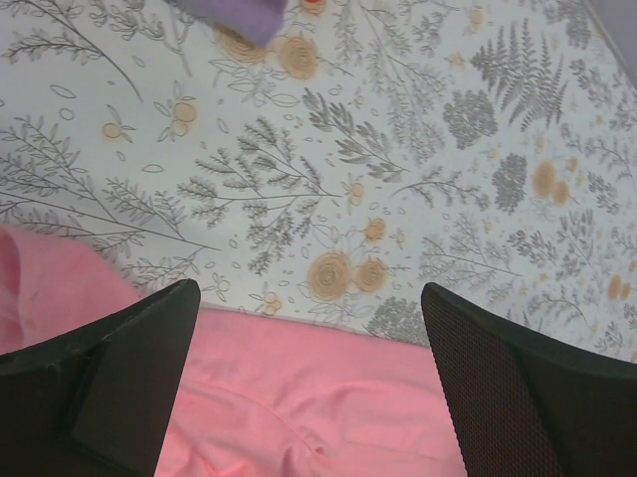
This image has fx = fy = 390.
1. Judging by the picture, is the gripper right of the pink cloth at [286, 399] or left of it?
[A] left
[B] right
[B] right
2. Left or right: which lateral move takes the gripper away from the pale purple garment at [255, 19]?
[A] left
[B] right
[B] right
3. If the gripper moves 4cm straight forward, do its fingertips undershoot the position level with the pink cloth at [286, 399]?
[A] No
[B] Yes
[A] No
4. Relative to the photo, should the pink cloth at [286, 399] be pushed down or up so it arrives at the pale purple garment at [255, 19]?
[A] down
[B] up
[B] up
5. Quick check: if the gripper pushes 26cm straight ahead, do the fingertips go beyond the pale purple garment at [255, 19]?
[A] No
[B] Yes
[B] Yes
